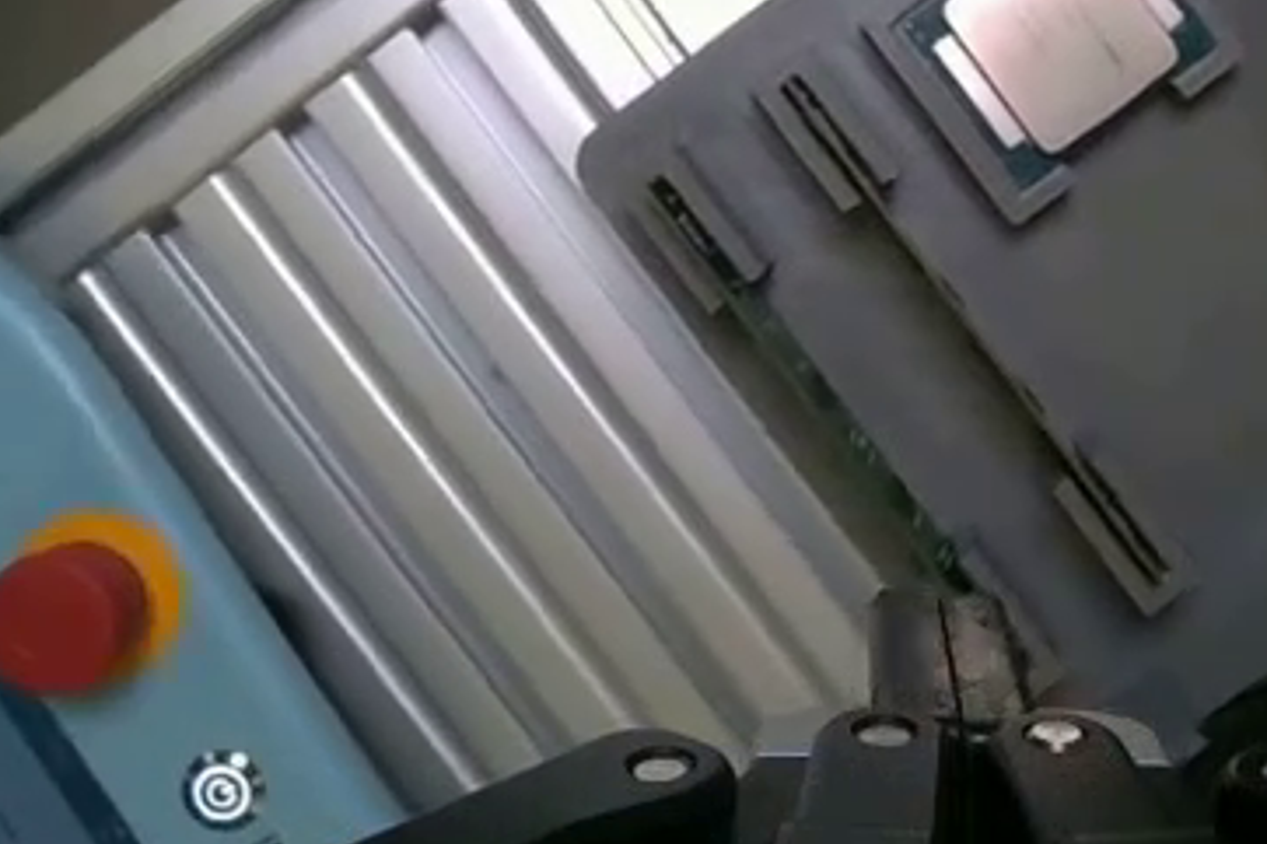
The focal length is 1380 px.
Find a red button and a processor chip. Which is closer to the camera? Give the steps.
Red button: at (64, 611), depth ~ 27.1 cm
Processor chip: at (1058, 33), depth ~ 30.2 cm
Depths: 27.1 < 30.2
Closer: red button
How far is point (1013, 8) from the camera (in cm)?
30.2
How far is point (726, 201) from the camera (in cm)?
31.6
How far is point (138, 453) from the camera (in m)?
0.293
